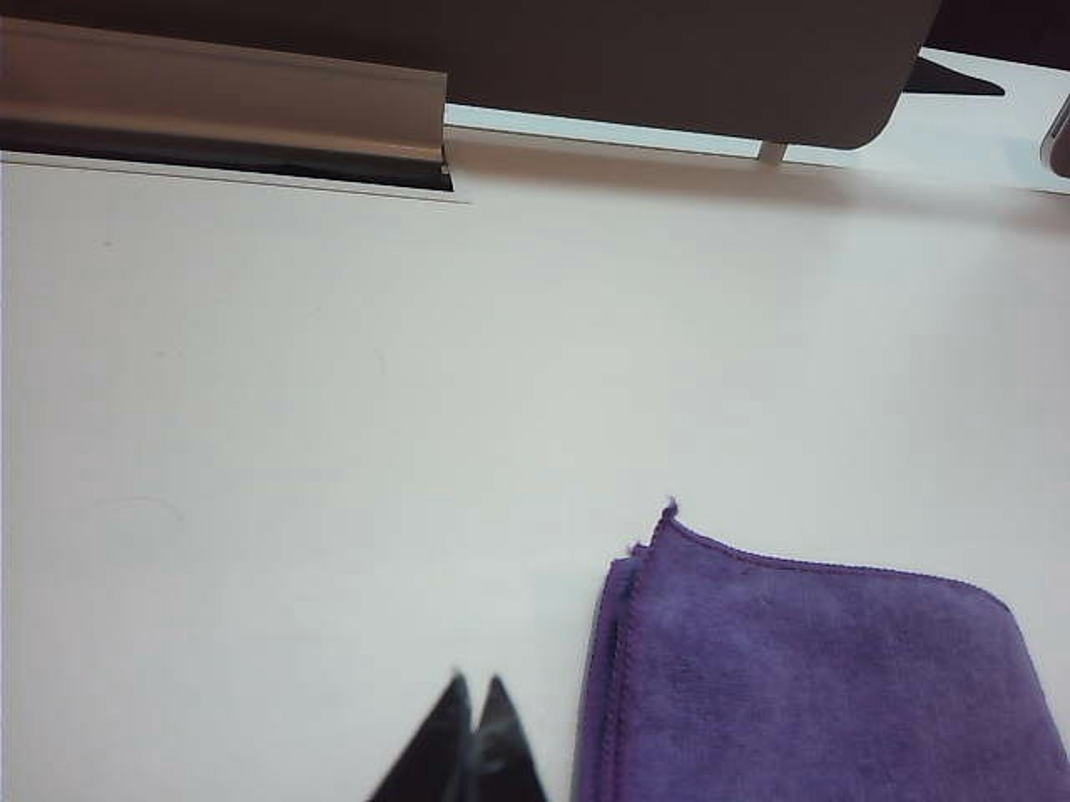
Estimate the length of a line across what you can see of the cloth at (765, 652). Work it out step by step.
Actual span ≈ 15.0 cm
Edges: (591, 652), (1027, 652)
Span in pixels = 1027 − 591 = 436 px
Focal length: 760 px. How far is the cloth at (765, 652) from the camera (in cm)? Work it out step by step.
Distance = focal length × actual span / span in pixels = 760 × 15.0 / 436 = 26.1 cm
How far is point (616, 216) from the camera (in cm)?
55.8
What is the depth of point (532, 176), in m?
0.594
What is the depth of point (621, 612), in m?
0.256
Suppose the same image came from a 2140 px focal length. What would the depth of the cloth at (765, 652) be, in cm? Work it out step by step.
Distance = focal length × actual span / span in pixels = 2140 × 15.0 / 436 = 73.6 cm
